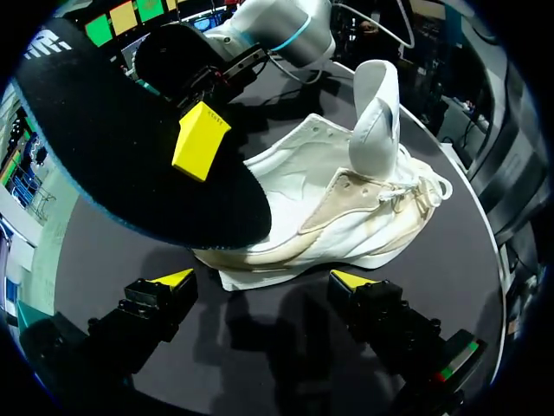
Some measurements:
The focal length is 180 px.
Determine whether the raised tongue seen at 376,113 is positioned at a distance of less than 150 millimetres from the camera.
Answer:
yes
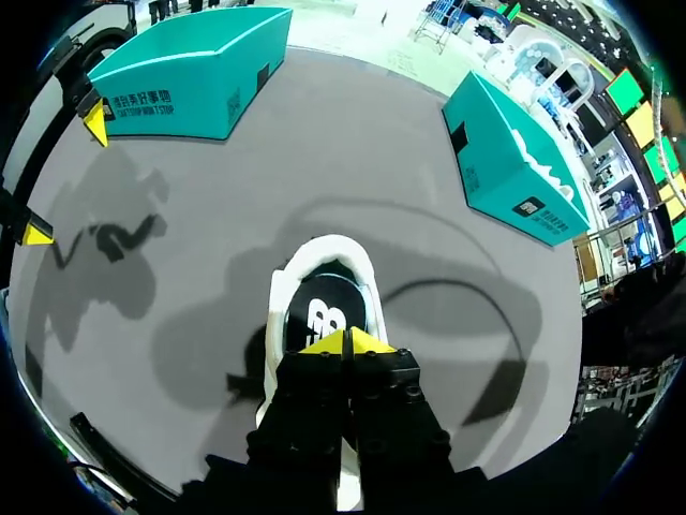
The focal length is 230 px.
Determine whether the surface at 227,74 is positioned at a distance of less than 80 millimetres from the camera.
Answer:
no
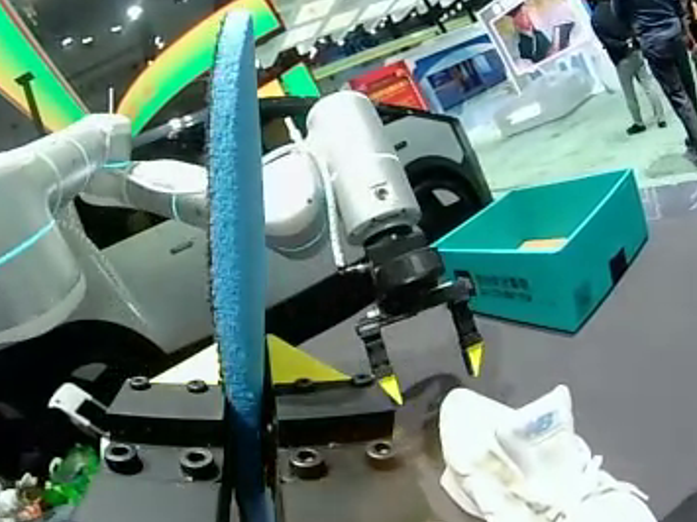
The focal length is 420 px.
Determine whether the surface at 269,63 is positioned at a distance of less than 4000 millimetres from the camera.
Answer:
no
